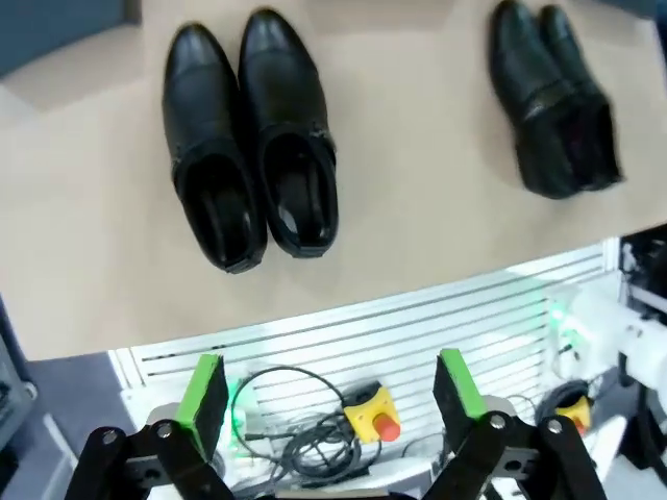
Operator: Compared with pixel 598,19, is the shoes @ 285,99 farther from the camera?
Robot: No.
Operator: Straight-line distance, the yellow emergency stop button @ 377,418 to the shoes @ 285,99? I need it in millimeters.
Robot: ~497 millimeters.
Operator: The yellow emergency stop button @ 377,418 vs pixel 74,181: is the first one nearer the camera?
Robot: No.
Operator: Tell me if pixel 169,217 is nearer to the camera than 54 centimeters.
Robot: Yes.
